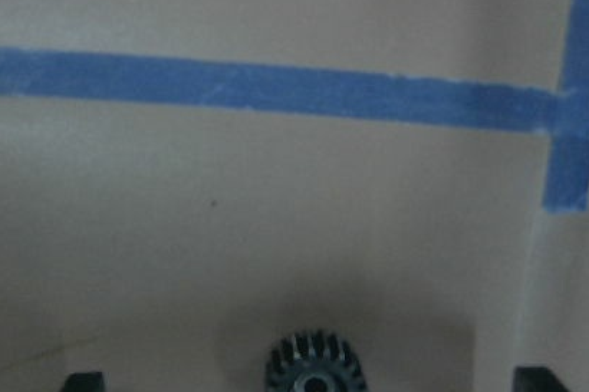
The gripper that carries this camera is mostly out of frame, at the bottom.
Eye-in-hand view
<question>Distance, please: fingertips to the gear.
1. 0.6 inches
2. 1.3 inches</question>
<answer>1</answer>
